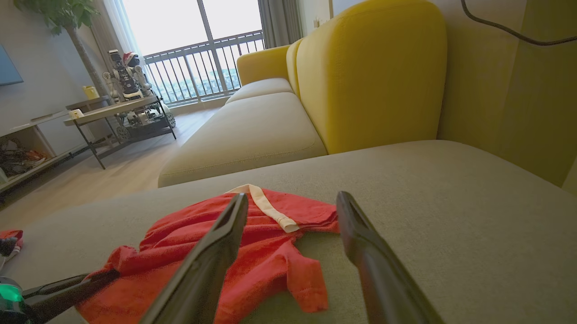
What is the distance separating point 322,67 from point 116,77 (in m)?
2.90

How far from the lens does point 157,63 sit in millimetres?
3583

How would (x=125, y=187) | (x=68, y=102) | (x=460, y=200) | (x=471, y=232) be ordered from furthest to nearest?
(x=68, y=102), (x=125, y=187), (x=460, y=200), (x=471, y=232)

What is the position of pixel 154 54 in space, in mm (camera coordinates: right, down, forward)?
(-2180, -2057, 3524)

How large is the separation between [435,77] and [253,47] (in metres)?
3.65

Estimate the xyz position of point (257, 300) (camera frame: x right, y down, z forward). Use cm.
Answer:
(-2.8, 10.5, 19.4)

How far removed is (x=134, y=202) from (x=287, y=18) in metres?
3.63

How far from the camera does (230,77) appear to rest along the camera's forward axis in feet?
12.28

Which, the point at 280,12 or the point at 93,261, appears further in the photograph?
the point at 280,12

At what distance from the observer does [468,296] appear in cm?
19.7

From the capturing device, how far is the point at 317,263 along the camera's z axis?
0.20 metres

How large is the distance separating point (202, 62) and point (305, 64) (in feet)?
10.93

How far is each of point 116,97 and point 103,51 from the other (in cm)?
143.3

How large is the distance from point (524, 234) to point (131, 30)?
4700 millimetres

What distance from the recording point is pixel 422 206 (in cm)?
30.2

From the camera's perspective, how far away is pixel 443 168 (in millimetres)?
378

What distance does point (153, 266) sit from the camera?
0.24 meters

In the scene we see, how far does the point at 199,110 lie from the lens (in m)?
3.79

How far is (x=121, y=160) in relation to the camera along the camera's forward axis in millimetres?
2069

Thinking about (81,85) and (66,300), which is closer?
(66,300)

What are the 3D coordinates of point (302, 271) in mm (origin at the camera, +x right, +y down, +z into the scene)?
(12, 80, 195)

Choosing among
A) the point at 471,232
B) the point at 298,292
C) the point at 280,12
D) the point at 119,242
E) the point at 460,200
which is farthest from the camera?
the point at 280,12
